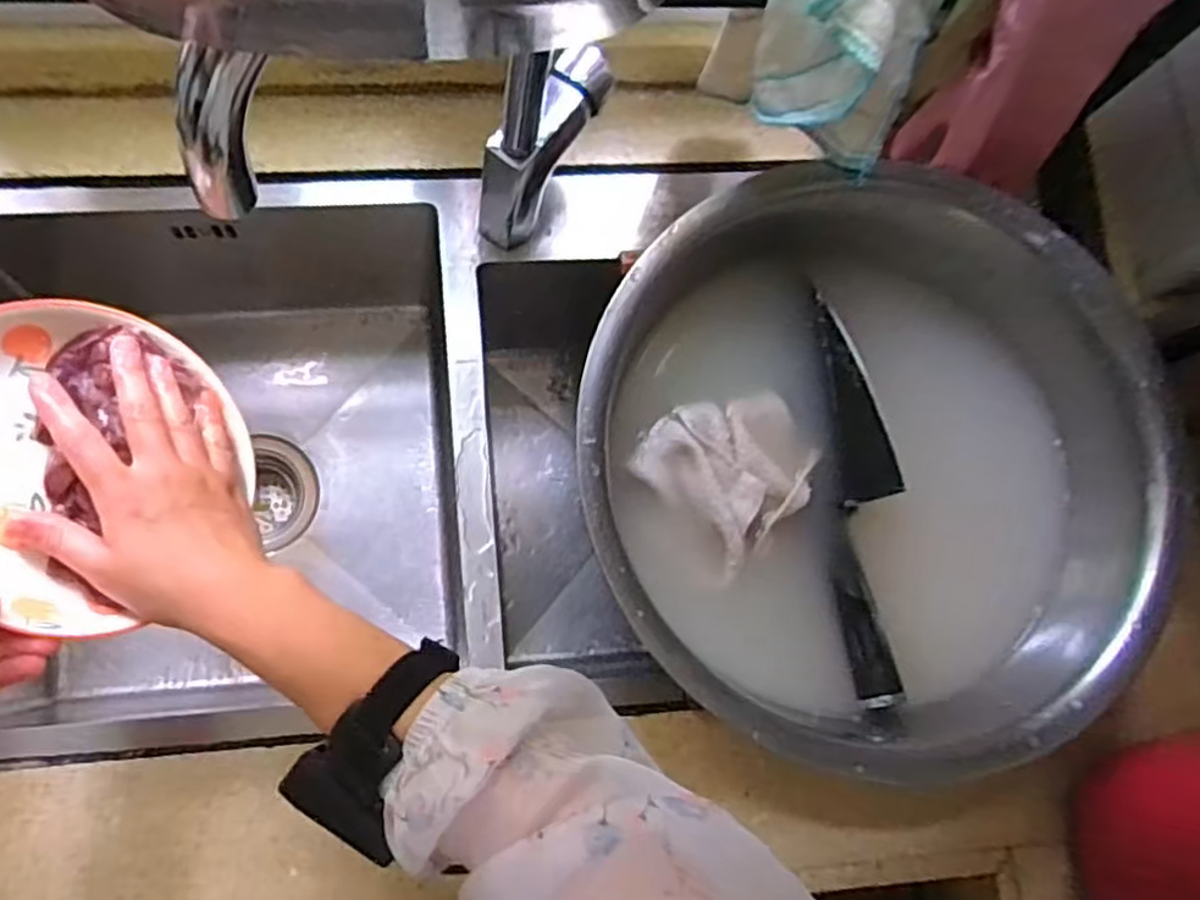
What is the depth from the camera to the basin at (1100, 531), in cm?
51.2
